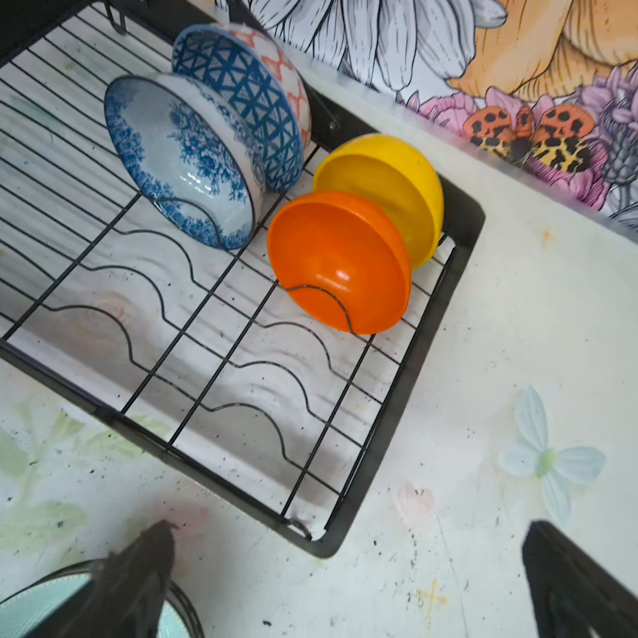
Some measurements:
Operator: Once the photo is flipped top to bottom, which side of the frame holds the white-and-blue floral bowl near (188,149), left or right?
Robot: left
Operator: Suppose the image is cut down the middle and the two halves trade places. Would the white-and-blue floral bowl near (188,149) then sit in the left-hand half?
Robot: no
